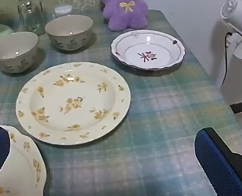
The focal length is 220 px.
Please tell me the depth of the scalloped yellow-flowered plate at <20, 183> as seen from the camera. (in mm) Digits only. 287
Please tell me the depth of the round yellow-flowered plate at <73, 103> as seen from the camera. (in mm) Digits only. 417
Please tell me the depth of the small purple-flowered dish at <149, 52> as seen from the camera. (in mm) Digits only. 544
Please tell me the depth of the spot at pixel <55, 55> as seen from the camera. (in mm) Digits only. 547
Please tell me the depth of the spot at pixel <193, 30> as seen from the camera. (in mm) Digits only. 861
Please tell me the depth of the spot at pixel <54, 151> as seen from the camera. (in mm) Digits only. 345
